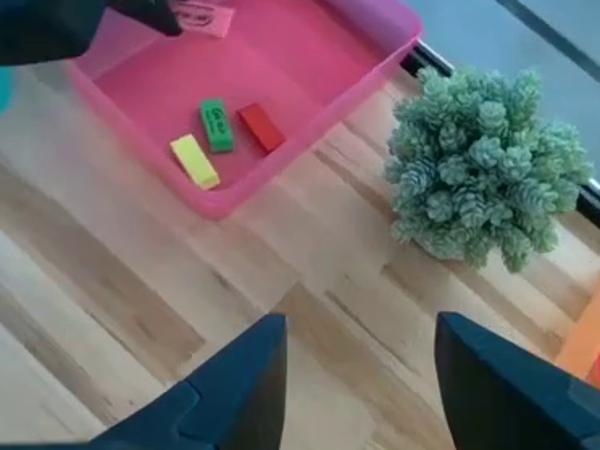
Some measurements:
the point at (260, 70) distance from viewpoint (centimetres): 49
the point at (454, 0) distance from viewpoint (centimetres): 183
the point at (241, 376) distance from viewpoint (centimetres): 8
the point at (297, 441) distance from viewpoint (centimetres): 37
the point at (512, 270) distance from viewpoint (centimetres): 38
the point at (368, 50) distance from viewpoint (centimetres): 52
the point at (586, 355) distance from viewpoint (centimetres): 38
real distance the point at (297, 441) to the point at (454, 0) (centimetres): 182
